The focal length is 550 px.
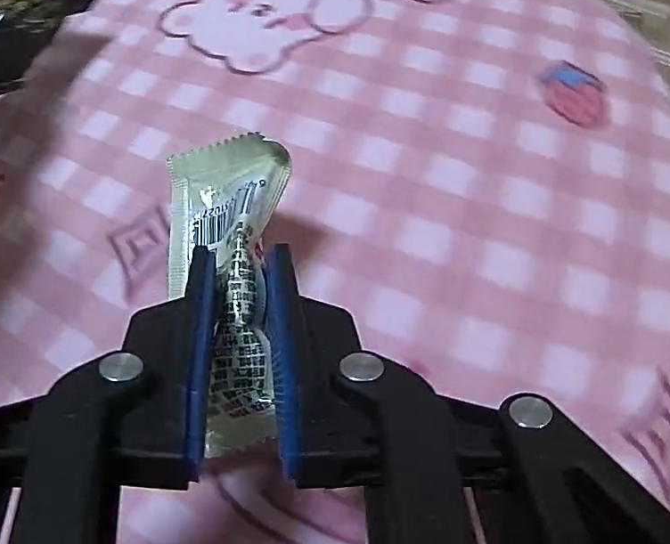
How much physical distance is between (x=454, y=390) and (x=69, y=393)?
8.9cm

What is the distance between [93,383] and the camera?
3.10 inches

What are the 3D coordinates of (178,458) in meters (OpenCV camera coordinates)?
(-0.020, 0.027, 0.071)

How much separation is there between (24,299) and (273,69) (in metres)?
0.118

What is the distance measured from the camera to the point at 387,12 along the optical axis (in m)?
0.203

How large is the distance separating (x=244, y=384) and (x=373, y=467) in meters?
0.045

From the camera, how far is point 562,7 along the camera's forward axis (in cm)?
20.1

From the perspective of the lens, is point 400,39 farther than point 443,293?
Yes

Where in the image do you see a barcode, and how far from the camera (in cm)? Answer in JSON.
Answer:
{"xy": [209, 225], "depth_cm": 13.1}

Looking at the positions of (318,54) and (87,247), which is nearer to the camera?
(87,247)

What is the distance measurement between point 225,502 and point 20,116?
0.163 m

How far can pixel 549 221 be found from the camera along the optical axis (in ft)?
0.504

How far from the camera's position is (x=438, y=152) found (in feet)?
0.549

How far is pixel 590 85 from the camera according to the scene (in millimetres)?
179

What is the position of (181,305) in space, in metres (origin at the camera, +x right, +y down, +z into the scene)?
(-0.028, 0.007, 0.101)

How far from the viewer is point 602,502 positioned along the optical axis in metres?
0.066

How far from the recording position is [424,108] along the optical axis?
177 mm
